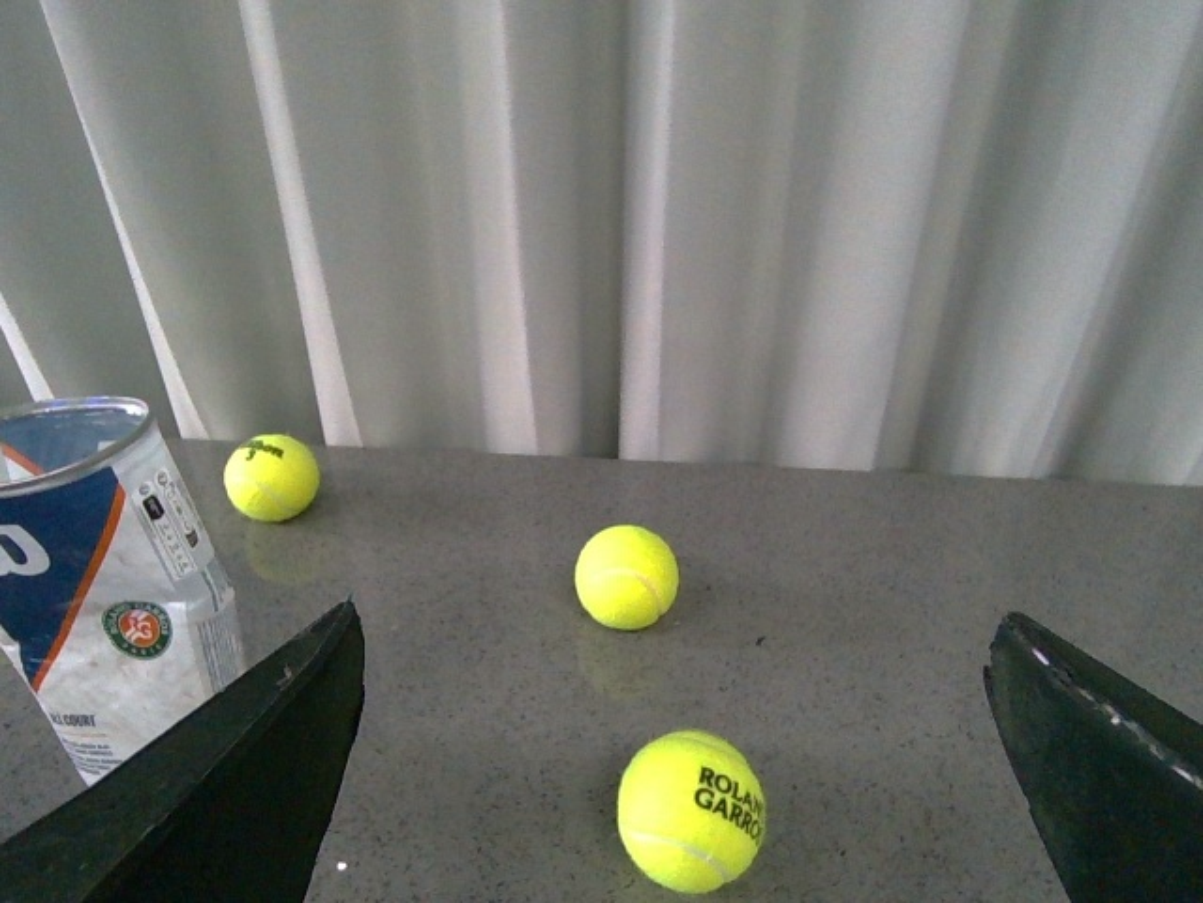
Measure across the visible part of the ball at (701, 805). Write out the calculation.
Actual size: about 6.4 cm
Edges: (625, 844), (756, 778)
Size in pixels = sqrt((756 - 625)^2 + (844 - 778)^2) = 147 px
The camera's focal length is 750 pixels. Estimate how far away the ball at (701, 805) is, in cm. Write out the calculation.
Depth = focal length * actual size / size in pixels = 750 * 6.4 / 147 = 32.7 cm
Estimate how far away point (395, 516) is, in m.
0.625
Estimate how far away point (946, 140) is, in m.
0.556
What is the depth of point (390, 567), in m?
0.562
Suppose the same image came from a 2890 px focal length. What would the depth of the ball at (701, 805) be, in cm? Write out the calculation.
Depth = focal length * actual size / size in pixels = 2890 * 6.4 / 147 = 125.8 cm
